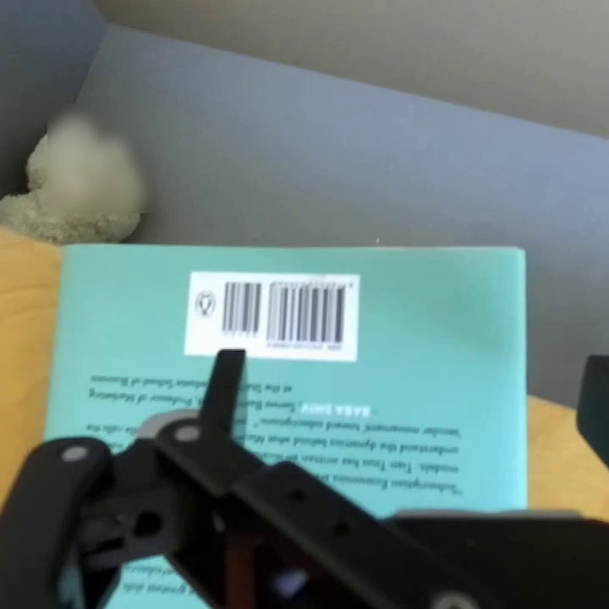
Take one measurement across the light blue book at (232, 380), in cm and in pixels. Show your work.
Real span ≈ 15.4 cm
Endpoints: (51, 379), (525, 382)
Apparent span = √((525 - 51)² + (382 - 379)²) = 474 px
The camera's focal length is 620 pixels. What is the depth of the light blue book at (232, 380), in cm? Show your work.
Depth = focal length × real span / apparent span = 620 × 15.4 / 474 = 20.1 cm
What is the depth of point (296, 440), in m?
0.19
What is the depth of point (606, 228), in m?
0.44
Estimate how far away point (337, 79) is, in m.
0.49
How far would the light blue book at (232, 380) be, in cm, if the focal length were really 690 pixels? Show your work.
Depth = focal length × real span / apparent span = 690 × 15.4 / 474 = 22.4 cm
